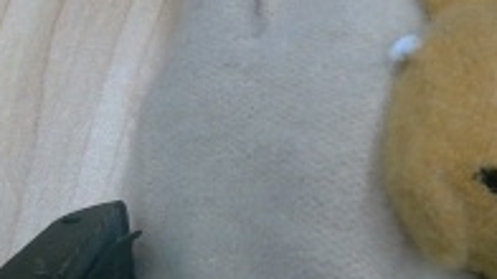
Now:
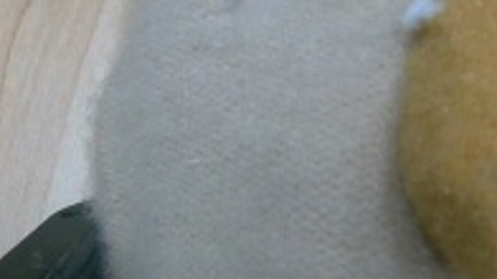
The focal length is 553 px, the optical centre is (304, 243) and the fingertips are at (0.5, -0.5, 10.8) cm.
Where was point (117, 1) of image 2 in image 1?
out of view
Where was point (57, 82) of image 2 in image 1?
[94, 56]
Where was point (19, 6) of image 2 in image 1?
out of view
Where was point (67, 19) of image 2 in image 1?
[104, 2]
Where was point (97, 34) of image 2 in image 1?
[130, 16]
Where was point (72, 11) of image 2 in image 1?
out of view
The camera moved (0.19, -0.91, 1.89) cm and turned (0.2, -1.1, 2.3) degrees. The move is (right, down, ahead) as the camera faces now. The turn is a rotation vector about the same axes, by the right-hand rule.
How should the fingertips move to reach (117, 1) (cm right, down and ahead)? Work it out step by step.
Match in image 1: out of view, so can't triangulate
Depth: about 12.0 cm
Right of the camera = (x - centre x) * depth / focal length = (117 - 304) * 12.0 / 553 = -4.1 cm
Down from the camera = (y - centre y) * depth / focal length = (1 - 243) * 12.0 / 553 = -5.3 cm
Offset = (right, down, depth) - fingertips = (-4.1, -5.3, 12.0) - (0.5, -0.5, 10.8) = (-4.6, -4.8, 1.2) cm
Between the fingers? no
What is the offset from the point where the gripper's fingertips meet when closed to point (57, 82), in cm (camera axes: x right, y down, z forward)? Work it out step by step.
Match in image 1: (94, 56)
Lens distortion: small
Corrected for the turn = (94, 56) rotated by (-0.2, 1.1, -2.3) degrees = (99, 68)
Disparity in x = 99 - 57 = 42 px
Pixels from centre = 99 - 304 = -205 px
Depth = (focal length * move right - pixels from centre * move ahead) / disparity = (553 * 0.19 - (-205) * 1.89) / 42 = (105.07 - (-387.45)) / 42 = 492.52 / 42 = 11.7 cm
Right of the camera = (x - centre x) * depth / focal length = (57 - 304) * 11.7 / 553 = -5.2 cm
Down from the camera = (y - centre y) * depth / focal length = (82 - 243) * 11.7 / 553 = -3.4 cm
Offset = (right, down, depth) - fingertips = (-5.2, -3.4, 11.7) - (0.5, -0.5, 10.8) = (-5.7, -2.9, 0.9) cm
Between the fingers? no
